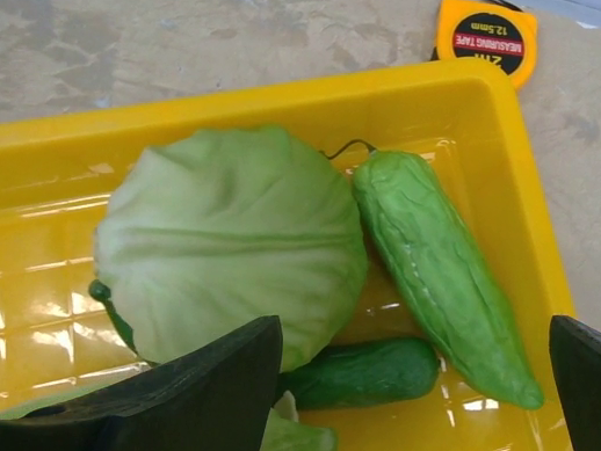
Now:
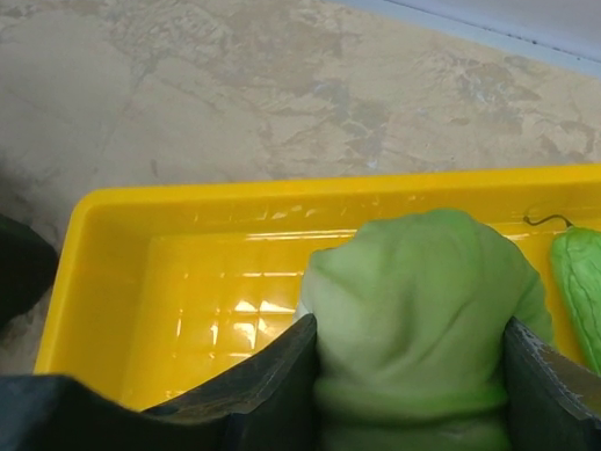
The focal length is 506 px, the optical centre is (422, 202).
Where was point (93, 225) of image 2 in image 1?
out of view
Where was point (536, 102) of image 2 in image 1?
[322, 3]
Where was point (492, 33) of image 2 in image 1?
out of view
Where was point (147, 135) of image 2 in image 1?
out of view
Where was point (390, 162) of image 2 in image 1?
[128, 97]
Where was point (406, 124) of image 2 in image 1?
[146, 42]
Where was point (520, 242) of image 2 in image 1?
hidden
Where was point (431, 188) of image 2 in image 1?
[170, 121]
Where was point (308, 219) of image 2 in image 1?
out of view
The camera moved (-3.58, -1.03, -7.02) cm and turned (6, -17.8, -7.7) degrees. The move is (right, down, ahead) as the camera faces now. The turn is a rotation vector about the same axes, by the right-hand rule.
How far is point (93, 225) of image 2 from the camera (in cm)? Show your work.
In image 1: out of view, so can't triangulate
Depth by eye ≈ 31.7 cm
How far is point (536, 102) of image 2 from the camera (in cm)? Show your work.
In image 1: (322, 3)
Lens distortion: small
Without the rotation = (322, 3) rotated by (-6, 17.8, 7.7) degrees = (504, 62)
Disparity in y = 62 − 102 = -40 px
Pixels from centre = 62 − 202 = -140 px
Depth = (focal length × move down − pixels from centre × move ahead) ÷ disparity = (506 × (-1.03) − (-140) × (-7.02)) ÷ (-40) = (-521.18 − 982.8) ÷ (-40) = -1503.98 ÷ (-40) = 37.6 cm
